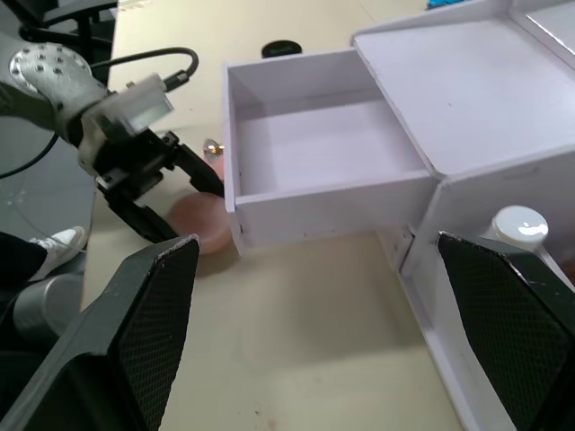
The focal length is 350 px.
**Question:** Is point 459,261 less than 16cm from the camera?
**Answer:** yes

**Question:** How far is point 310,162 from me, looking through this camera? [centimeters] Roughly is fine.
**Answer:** Depth: 25cm.

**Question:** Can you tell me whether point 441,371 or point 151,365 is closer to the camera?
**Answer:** Point 151,365.

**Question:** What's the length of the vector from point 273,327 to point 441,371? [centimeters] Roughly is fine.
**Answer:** Somewhere around 12cm.

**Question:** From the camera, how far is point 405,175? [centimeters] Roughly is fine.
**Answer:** It's about 19cm away.

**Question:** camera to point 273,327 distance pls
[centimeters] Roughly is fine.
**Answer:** 26cm.

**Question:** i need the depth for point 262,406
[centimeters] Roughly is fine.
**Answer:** Looks like 23cm.

